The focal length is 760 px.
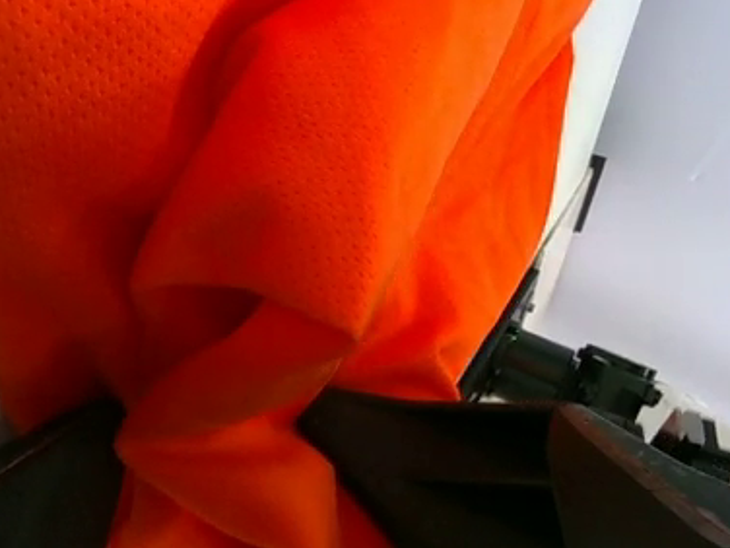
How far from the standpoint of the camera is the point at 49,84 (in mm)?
95

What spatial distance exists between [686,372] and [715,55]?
0.382 meters

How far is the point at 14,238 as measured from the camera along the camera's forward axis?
0.104 m

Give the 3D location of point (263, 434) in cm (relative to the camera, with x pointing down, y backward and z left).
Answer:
(3.1, -14.7, 2.0)

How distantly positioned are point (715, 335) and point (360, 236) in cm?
86.8

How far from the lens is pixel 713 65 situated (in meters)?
0.738

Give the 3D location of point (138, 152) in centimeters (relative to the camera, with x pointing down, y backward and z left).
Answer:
(-1.7, -11.0, 3.2)

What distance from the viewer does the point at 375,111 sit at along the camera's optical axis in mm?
118

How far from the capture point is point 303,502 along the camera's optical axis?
0.506 ft

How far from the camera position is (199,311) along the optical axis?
0.412ft

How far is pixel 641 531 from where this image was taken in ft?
0.328

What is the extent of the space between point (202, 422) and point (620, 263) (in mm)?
829

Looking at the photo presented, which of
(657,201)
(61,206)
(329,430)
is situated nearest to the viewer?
(61,206)

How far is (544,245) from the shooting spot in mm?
701

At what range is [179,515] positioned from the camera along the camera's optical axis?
152 mm

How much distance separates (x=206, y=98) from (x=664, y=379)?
36.33 inches

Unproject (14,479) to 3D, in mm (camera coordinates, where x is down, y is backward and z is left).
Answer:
(29, -104, 49)

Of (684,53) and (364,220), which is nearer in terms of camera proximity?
(364,220)

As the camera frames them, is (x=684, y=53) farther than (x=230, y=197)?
Yes

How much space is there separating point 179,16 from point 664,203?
80.5cm

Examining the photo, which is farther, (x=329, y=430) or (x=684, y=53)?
(x=684, y=53)

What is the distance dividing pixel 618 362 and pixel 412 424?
16.62 inches

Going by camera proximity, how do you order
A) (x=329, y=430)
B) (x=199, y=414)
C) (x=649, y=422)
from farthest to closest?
(x=649, y=422) → (x=329, y=430) → (x=199, y=414)
